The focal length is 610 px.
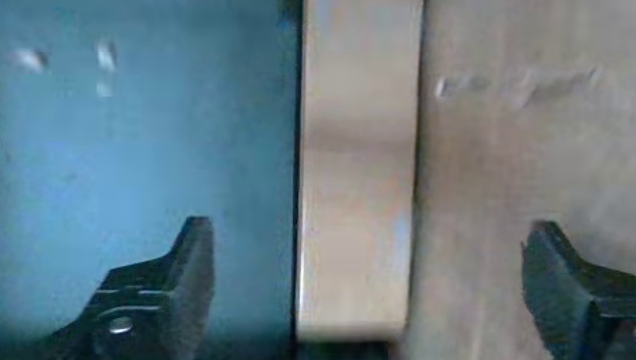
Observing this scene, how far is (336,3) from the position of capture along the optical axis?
0.254 meters

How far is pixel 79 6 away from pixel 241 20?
71mm

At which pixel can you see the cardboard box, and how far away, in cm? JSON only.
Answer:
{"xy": [360, 139], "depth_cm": 26.5}

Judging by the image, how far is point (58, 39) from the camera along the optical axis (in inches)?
11.10

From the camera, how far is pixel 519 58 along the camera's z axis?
0.617ft

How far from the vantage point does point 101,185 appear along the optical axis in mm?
297

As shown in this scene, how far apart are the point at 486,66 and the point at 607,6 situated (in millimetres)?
61

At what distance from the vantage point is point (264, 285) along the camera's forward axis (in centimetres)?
30.9

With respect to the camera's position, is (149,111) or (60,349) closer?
(60,349)

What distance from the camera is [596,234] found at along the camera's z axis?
0.497 feet

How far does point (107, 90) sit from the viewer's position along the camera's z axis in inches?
11.36

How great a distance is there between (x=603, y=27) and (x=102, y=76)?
21.8 centimetres

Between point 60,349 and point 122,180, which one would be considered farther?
point 122,180

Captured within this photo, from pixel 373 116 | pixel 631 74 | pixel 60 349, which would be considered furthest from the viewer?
pixel 373 116

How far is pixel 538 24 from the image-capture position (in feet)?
0.583

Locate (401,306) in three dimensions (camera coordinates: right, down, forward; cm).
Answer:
(3.9, 5.9, 28.1)

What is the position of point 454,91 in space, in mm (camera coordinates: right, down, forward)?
(52, -33, 233)

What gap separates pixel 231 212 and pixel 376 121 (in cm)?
8.8
